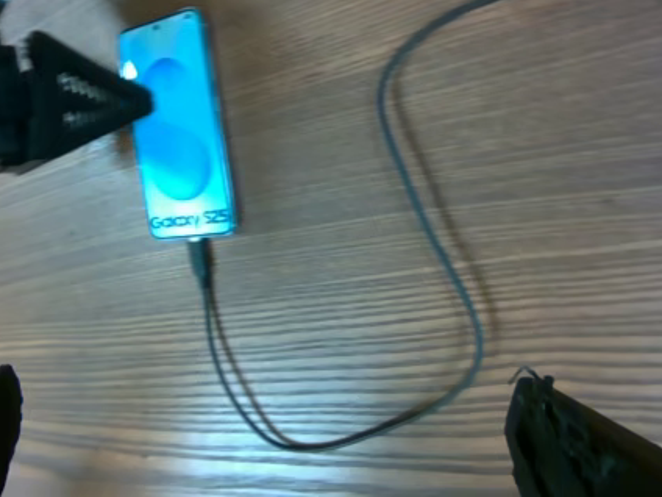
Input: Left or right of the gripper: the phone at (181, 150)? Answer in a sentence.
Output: Pretty sure it's left.
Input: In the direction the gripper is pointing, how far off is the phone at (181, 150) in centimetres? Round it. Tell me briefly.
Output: Looks like 25 cm.
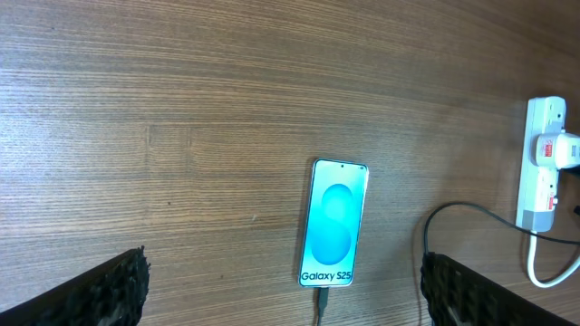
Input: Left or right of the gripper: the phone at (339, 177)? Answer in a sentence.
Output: Pretty sure it's right.
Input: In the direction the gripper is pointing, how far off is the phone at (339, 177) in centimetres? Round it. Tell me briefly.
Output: Looks like 22 cm.
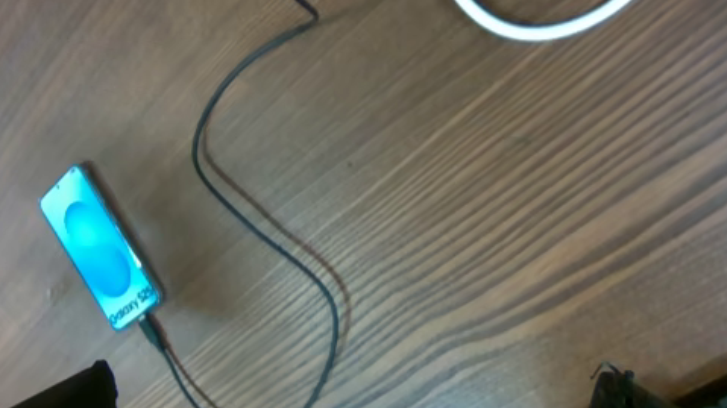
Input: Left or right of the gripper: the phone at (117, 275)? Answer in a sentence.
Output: Pretty sure it's left.
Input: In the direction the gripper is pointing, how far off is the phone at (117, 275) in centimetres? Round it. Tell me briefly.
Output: Looks like 30 cm.
